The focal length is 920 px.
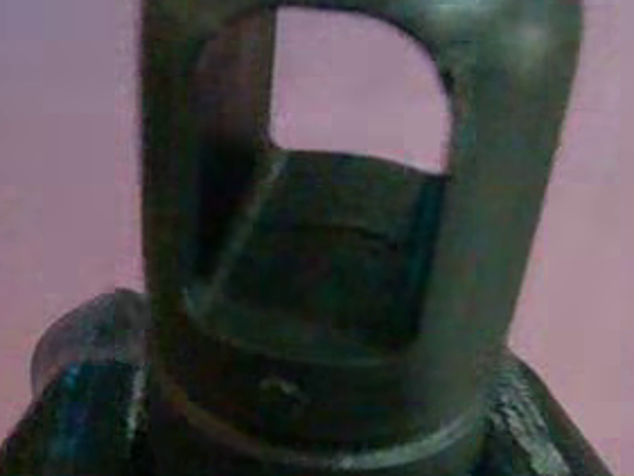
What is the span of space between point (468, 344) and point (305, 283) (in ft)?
0.04

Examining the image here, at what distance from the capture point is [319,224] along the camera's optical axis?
0.207 feet

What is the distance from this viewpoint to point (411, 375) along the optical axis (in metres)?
0.06

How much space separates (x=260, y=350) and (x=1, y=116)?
0.30 meters

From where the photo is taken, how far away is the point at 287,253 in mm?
61

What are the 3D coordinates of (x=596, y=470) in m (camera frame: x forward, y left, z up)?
(0.068, -0.020, -0.017)

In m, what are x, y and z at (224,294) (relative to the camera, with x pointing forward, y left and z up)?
(0.058, 0.006, -0.004)

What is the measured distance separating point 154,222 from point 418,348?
18 mm

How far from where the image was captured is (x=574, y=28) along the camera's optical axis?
5.7 centimetres

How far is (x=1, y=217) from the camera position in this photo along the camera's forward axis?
1.126ft

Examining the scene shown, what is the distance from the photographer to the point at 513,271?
57mm

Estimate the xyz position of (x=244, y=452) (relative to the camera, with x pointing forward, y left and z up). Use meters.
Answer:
(0.057, 0.005, -0.014)

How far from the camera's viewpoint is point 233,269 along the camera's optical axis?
0.197 feet

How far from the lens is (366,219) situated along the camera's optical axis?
64 millimetres

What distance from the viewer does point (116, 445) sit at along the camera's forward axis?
0.07 m
